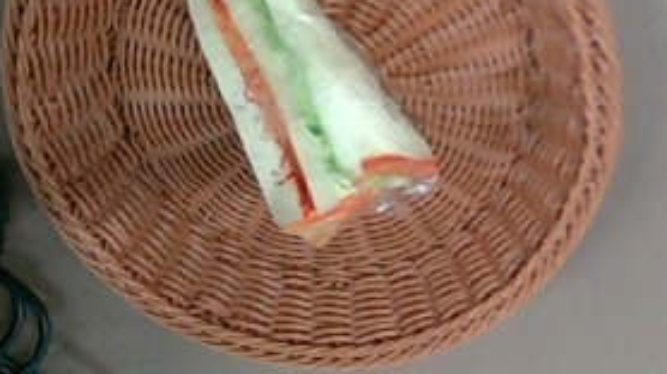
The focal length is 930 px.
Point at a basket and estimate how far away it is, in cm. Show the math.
Pixel: (526, 212)
Edges: (3, 77), (620, 77)
Apparent size = 620 - 3 = 617 px
Physical size ≈ 29.3 cm
Distance = focal length × physical size / apparent size = 930 × 29.3 / 617 = 44.2 cm
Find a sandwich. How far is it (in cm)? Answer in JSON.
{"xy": [301, 92], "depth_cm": 39.4}
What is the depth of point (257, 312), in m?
0.513
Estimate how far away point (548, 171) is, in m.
0.474
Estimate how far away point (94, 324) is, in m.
0.567
